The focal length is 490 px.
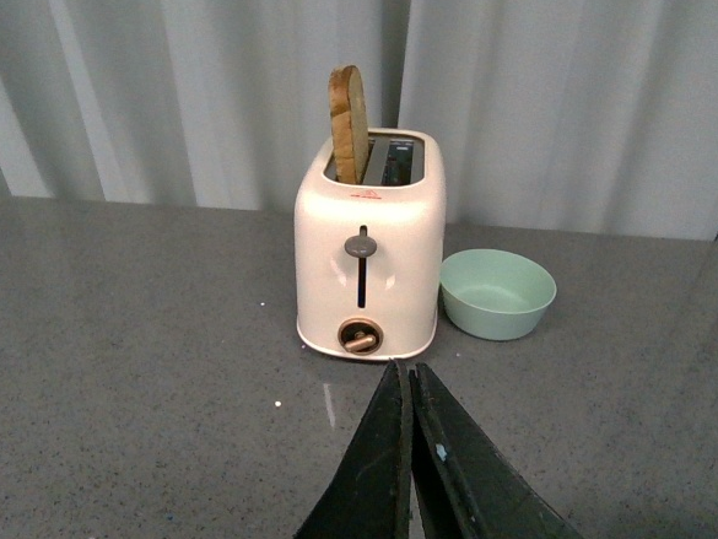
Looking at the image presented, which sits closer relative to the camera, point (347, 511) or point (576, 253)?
point (347, 511)

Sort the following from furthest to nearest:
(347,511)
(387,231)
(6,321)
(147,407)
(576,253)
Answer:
(576,253) > (6,321) > (147,407) > (387,231) > (347,511)

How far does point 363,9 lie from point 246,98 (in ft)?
0.648

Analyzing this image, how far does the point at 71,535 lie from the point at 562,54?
2.173 feet

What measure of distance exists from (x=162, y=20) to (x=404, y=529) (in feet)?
2.294

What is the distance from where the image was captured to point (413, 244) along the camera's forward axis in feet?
1.246

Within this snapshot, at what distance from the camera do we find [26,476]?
0.351 m

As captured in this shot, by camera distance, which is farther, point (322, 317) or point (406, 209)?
point (322, 317)

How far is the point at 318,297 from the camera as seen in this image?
1.367 ft

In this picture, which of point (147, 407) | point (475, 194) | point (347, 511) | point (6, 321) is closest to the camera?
point (347, 511)

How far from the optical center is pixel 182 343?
48.1 centimetres

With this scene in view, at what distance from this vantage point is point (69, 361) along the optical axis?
0.456 meters

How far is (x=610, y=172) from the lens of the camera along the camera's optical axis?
65.2 cm

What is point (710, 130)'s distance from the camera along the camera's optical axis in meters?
0.607

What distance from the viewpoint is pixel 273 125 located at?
2.267ft

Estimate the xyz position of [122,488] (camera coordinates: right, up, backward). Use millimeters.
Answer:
(-168, -155, -343)

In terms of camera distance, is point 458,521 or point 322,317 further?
point 322,317

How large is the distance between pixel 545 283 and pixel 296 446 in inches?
11.81

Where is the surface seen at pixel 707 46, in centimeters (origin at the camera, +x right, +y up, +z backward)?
(40.1, 25.7, -56.1)

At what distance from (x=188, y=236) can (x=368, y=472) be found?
660 mm

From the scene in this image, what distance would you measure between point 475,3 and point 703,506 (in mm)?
537

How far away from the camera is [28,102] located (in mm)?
698

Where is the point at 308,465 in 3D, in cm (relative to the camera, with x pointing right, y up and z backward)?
(-3.7, -14.6, -36.2)
